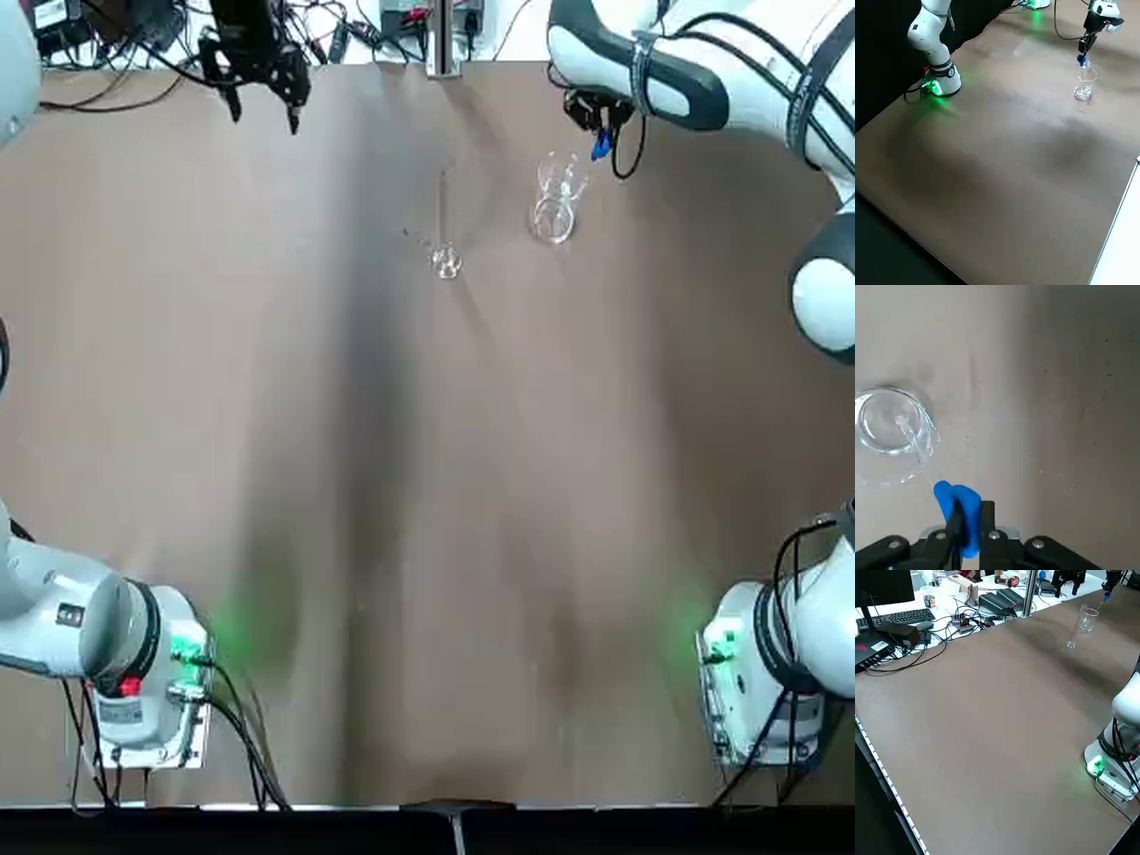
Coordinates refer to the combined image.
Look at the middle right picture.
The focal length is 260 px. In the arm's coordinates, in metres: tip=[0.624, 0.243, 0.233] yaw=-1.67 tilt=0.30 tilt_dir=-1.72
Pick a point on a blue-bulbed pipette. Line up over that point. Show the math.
Blue-bulbed pipette: at (955, 496)
Going straight down, the gripper lands at: (937, 440)
Error right in the picture ≈ -0.011 m, ignoring height (the point only appears right of the landing spot because of the viewpoint)
Error up in the picture ≈ 0.012 m, ignoring height (the point only appears below the landing spot because of the viewpoint)
Picture right, in the arm's axes = (cos(yaw), sin(yaw)) = (cos(-1.67), sin(-1.67)) = (-0.099, -0.995)
Picture up, in the arm's axes = (-sin(yaw), cos(yaw)) = (0.995, -0.099)
Move = error right × picture right + error up × picture up = -0.011 × (-0.099, -0.995) + 0.012 × (0.995, -0.099) = (0.013, 0.010) m
New position = tip + move = (0.624, 0.243) + (0.013, 0.010) = (0.637, 0.253) m
Distance to move = √(0.013² + 0.010²) = 0.016 m
Lined up to begin with (within 0.02 m)? 0.016 < 0.02, so yes
